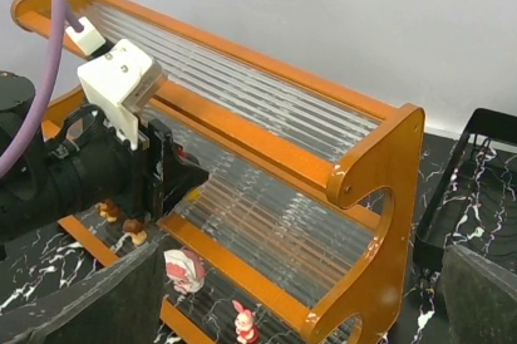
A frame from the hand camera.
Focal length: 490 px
> Give a pixel on a pink rabbit toy, and its distance along the optical axis in centimeters.
[241, 322], 52.7 centimeters
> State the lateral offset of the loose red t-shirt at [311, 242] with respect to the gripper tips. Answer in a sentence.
No loose red t-shirt in view, so I can't say.
